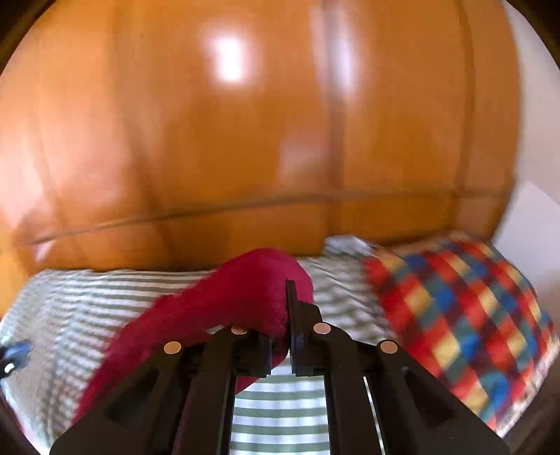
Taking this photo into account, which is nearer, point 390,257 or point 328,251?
point 390,257

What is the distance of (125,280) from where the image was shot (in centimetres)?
43.8

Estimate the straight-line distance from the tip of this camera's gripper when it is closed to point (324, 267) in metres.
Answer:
0.340

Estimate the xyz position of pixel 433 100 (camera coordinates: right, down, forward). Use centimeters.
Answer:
(30.9, -26.7, 29.0)

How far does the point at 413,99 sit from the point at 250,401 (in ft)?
1.948

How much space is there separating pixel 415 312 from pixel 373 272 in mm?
124

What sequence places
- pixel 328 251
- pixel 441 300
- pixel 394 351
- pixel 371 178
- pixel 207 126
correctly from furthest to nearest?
pixel 328 251 > pixel 371 178 > pixel 207 126 > pixel 441 300 > pixel 394 351

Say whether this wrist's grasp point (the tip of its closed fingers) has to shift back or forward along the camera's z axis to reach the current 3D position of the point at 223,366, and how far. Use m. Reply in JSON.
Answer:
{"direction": "back", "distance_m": 0.070}

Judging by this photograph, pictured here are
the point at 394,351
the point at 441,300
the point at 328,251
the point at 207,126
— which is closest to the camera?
the point at 394,351

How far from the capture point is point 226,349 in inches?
2.64

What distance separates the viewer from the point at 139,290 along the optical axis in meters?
0.415

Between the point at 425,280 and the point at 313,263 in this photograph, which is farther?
the point at 313,263

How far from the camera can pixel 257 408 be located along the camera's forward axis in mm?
237

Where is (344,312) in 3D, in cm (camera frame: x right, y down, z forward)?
(11.4, 14.2, 35.9)

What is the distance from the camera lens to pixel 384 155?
1.230ft

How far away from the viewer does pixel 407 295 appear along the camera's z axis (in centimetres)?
30.9

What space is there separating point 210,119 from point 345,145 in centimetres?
25.1

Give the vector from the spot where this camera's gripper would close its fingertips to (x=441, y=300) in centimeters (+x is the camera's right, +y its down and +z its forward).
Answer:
(26.7, 7.6, 14.3)

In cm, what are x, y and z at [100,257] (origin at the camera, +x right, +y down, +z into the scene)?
(-56.9, 7.5, 50.2)

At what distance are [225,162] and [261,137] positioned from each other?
0.275 feet

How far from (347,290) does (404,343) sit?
0.512 ft

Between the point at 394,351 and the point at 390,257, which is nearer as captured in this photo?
the point at 394,351

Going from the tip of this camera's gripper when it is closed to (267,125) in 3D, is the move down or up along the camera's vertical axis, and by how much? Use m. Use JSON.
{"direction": "up", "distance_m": 0.226}

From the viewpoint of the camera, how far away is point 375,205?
0.449 m

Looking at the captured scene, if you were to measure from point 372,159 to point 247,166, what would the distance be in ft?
0.803

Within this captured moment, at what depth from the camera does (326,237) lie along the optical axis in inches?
19.46

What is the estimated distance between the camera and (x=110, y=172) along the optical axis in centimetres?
36.5
